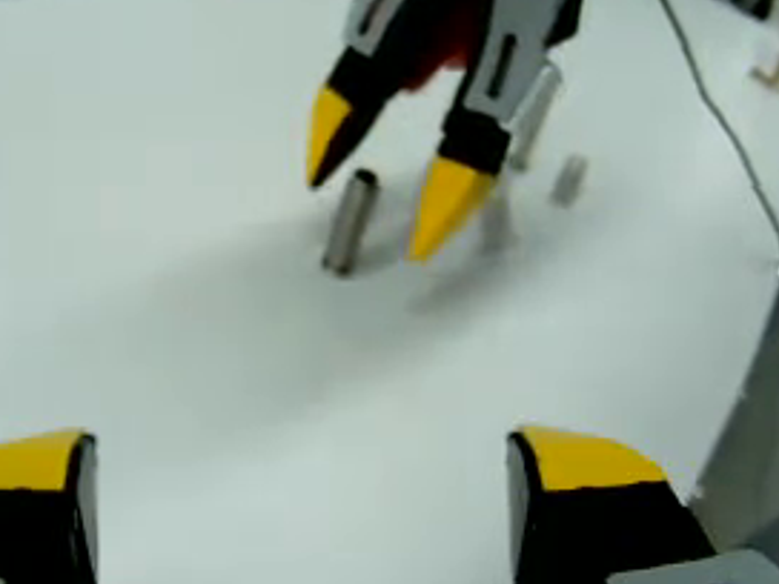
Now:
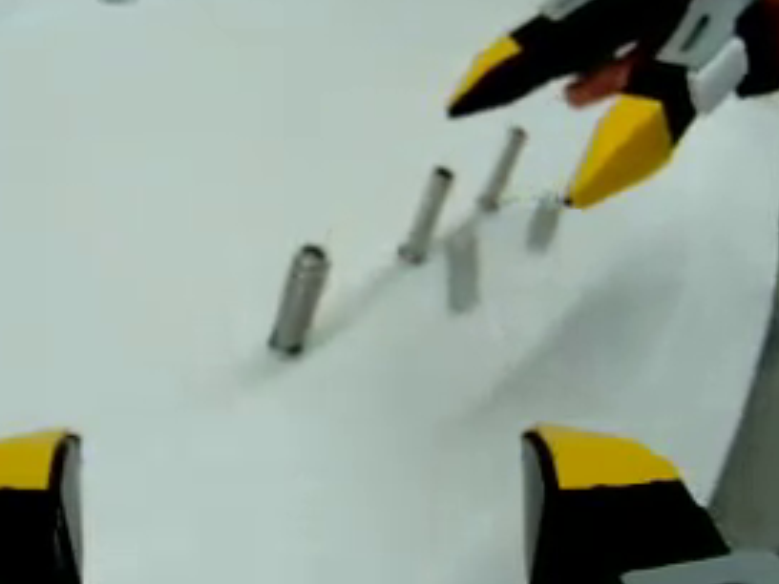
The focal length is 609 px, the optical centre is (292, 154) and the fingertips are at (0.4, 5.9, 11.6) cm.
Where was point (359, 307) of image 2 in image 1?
[401, 238]
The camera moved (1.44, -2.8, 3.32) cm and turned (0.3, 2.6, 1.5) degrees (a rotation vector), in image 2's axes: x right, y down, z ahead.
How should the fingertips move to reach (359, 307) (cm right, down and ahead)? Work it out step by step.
Same point in image 1: (401, 238)
Lens distortion: small
With the camera's turn undone = (401, 238) rotated by (-0.3, -2.6, -1.5) degrees = (375, 238)
Disparity in y = 238 − 307 = -69 px
Pixels from centre = 238 − 154 = 84 px
Depth = (focal length × move down − pixels from centre × move ahead) ÷ disparity = (609 × (-2.8) − 84 × 3.32) ÷ (-69) = (-1705.2 − 278.88) ÷ (-69) = -1984.08 ÷ (-69) = 28.8 cm
Right of the camera ≈ 3.2 cm
Down from the camera ≈ 7.5 cm
From the fingertips = (right, down, depth) − fingertips = (3.2, 7.5, 28.8) − (0.4, 5.9, 11.6) = (2.8, 1.6, 17.2) cm
Would closing now pinch that exact spot? no
